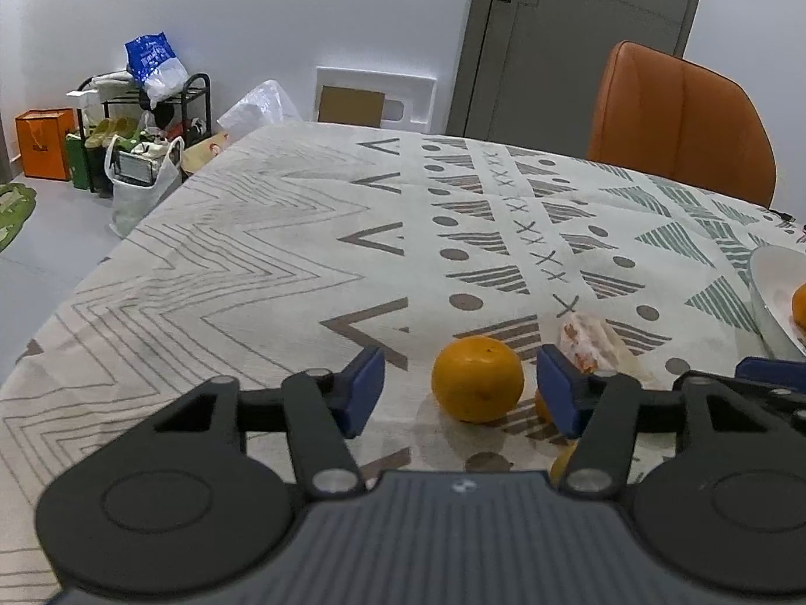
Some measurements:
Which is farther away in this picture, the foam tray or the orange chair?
foam tray
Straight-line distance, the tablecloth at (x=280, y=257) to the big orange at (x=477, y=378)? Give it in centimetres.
14.7
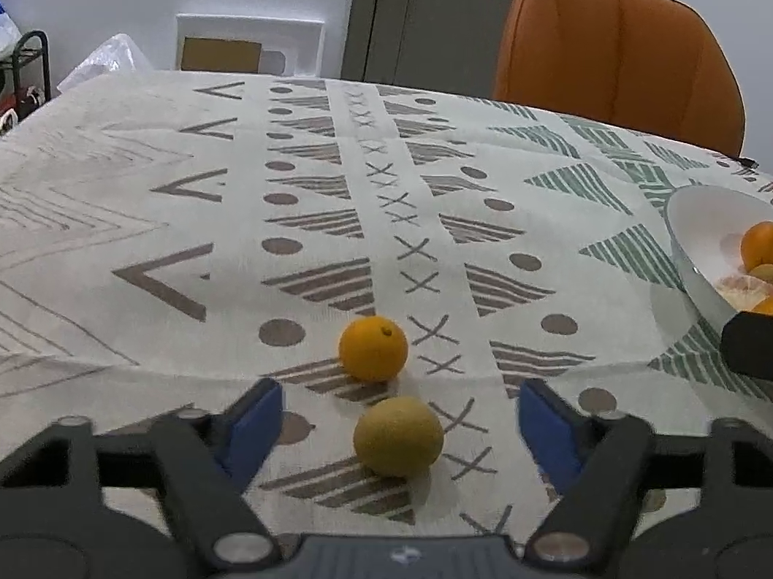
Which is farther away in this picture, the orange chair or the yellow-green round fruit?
orange chair
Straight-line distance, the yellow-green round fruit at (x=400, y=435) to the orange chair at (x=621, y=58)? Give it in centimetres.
80.1
